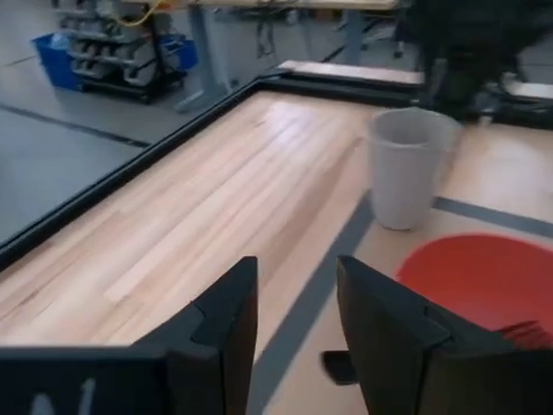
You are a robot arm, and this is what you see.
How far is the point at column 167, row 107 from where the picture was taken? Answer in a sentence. The point at column 167, row 107 has a depth from the camera of 295.9 centimeters.
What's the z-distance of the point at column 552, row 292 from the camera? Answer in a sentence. In camera coordinates, the point at column 552, row 292 has a depth of 28.1 centimeters.
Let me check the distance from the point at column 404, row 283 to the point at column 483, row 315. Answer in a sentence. As the crow flies, the point at column 404, row 283 to the point at column 483, row 315 is 8.6 centimeters.
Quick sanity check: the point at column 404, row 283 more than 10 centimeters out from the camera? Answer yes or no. Yes.
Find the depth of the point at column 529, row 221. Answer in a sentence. The camera sees the point at column 529, row 221 at a depth of 40.8 centimeters.
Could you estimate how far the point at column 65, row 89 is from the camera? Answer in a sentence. The point at column 65, row 89 has a depth from the camera of 347.2 centimeters.
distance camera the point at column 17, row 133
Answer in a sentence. The camera sees the point at column 17, row 133 at a depth of 278.0 centimeters.
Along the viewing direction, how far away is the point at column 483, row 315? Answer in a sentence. Measured from the camera, the point at column 483, row 315 is 30.7 centimeters away.
